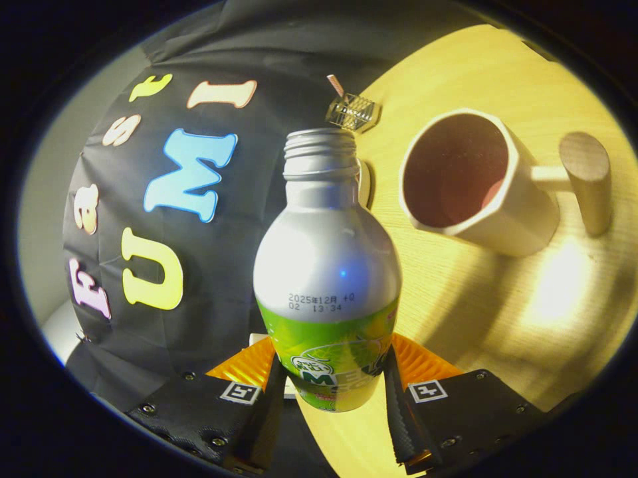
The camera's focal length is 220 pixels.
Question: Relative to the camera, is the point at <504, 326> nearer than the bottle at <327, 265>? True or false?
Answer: false

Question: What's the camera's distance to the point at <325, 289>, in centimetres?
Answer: 7.1

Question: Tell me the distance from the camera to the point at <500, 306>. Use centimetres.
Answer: 13.4

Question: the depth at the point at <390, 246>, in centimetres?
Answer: 8.4

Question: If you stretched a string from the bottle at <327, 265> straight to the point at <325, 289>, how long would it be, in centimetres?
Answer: 0.9

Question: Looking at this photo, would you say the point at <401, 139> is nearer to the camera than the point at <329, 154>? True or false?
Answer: false

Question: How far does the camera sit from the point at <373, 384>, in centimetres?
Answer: 10.7

